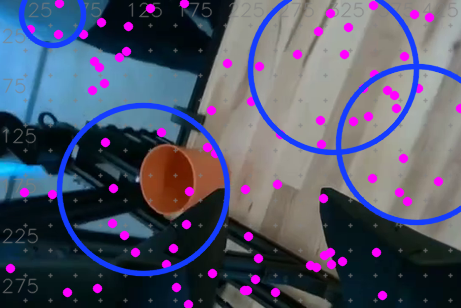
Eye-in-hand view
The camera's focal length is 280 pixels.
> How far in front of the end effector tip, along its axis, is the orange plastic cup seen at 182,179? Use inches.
10.3
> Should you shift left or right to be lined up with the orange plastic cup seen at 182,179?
left
